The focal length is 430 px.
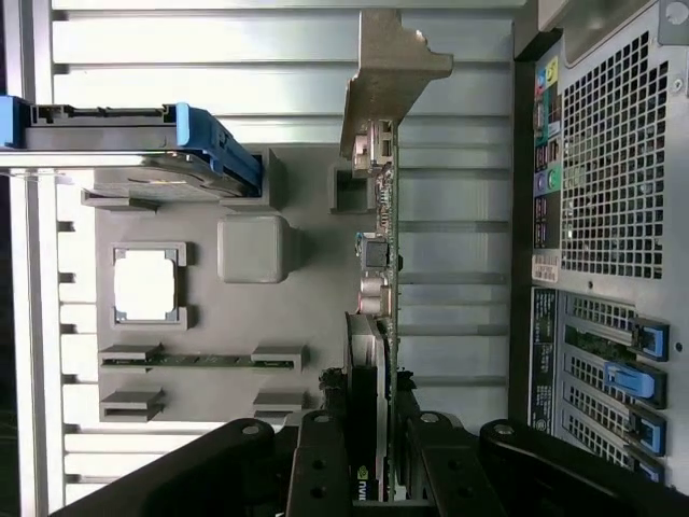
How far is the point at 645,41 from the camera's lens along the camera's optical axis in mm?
189

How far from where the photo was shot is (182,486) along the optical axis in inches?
3.21

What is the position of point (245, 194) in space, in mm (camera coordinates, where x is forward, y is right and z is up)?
(276, -63, 45)

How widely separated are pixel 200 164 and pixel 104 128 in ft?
0.13

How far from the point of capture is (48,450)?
1.096 ft

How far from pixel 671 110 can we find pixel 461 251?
0.16 meters

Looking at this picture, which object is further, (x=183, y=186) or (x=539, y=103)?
(x=539, y=103)

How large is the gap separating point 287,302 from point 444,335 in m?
0.12

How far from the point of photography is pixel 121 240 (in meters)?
0.32

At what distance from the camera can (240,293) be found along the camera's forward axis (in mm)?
319

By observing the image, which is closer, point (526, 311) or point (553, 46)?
point (553, 46)

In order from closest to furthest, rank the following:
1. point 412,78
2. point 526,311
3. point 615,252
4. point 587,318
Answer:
point 412,78 → point 615,252 → point 587,318 → point 526,311

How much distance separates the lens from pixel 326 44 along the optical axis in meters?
0.32

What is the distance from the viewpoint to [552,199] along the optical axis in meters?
0.28

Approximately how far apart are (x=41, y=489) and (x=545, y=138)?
46.4cm

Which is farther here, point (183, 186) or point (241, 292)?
point (241, 292)

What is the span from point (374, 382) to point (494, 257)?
0.22 metres

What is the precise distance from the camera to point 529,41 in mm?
274

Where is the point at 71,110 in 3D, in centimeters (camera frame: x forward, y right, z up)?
(16.8, -10.9, 6.1)

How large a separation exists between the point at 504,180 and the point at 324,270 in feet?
0.49

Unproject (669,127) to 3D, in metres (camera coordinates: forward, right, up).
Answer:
(0.173, 0.135, 0.056)

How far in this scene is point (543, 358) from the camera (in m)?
0.31

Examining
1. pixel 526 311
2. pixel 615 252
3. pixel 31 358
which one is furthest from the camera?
pixel 31 358
